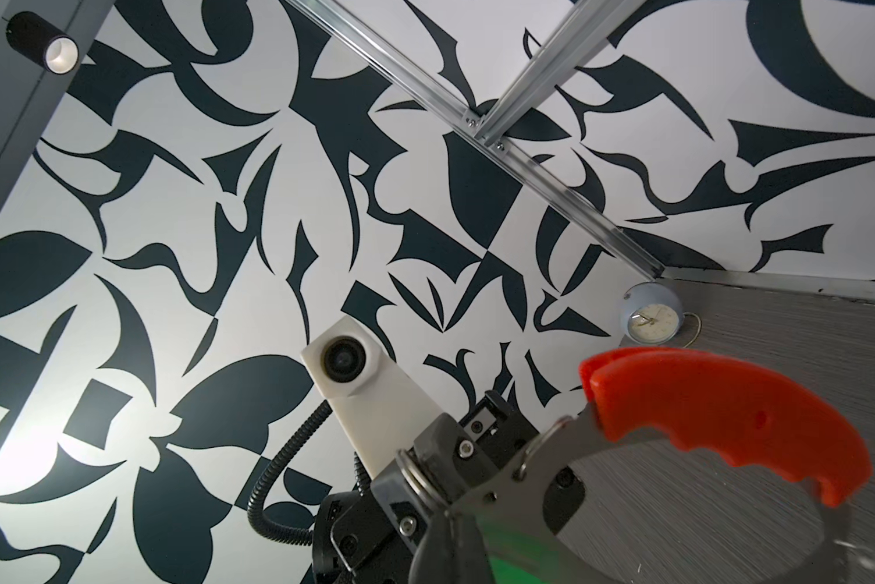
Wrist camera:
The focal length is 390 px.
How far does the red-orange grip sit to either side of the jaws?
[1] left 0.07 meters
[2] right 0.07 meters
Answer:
[2]
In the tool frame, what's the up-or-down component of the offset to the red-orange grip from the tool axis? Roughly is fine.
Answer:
Up 0.02 meters
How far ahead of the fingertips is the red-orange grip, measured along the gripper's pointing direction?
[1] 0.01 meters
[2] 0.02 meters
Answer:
[2]
